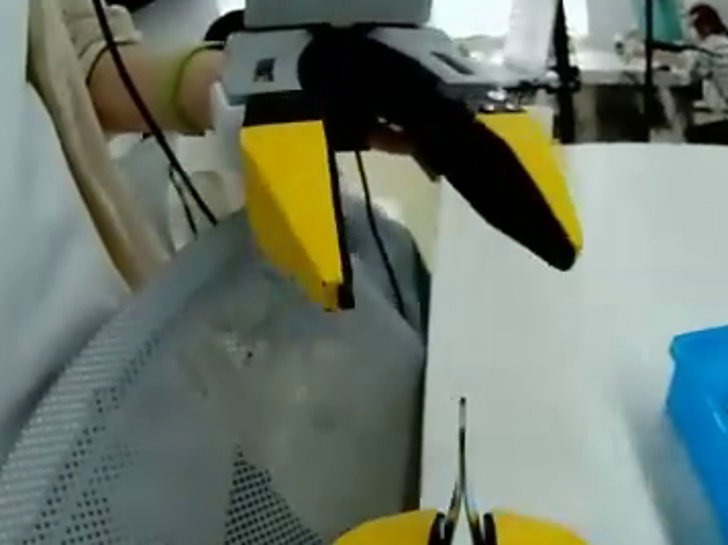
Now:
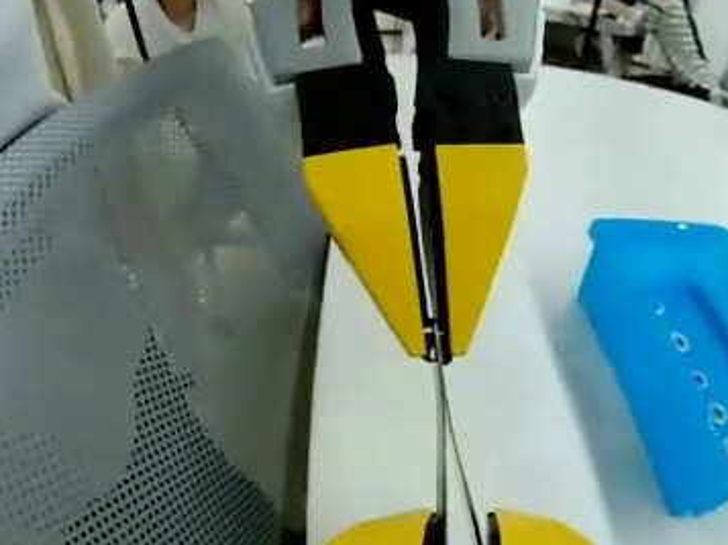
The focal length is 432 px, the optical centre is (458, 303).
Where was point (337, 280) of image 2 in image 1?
[435, 416]
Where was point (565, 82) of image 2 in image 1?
[633, 160]
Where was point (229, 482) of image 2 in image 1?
out of view
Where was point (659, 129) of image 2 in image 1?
out of view
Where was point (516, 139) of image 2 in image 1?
moved
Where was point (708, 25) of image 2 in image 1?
out of view
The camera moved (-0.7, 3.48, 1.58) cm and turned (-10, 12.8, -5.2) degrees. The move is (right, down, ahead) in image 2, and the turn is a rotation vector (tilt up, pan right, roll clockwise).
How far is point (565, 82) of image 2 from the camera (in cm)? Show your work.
Match in image 1: (633, 160)
Lens distortion: too large to triangulate
Depth ≈ 62.5 cm
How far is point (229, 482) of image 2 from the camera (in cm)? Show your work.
Match in image 1: out of view, so can't triangulate
Depth ≈ 17.0 cm
